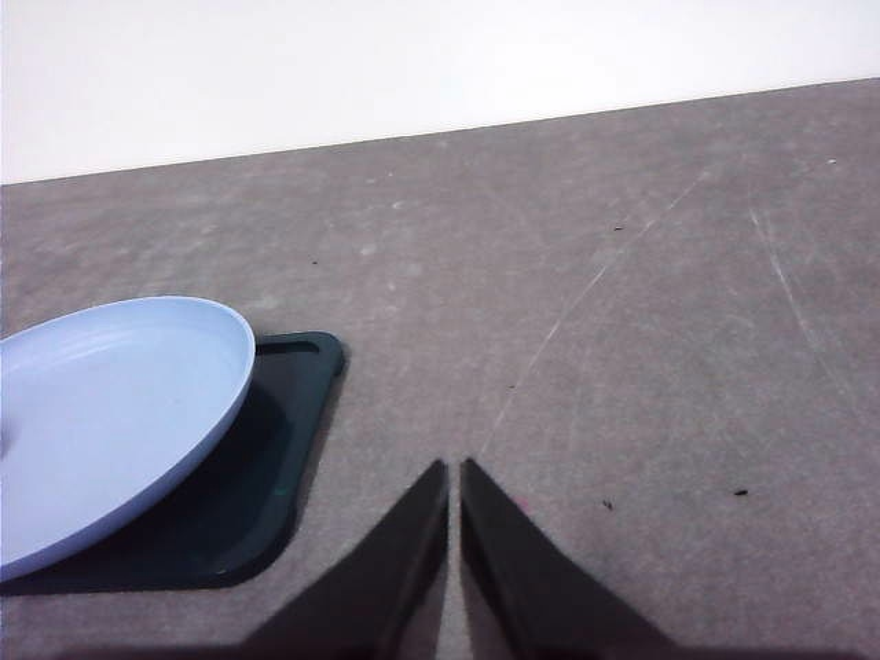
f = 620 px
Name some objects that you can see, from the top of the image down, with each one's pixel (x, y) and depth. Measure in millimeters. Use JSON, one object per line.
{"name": "light blue plate", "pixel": [106, 409], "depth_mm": 332}
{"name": "black tray", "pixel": [237, 512], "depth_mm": 267}

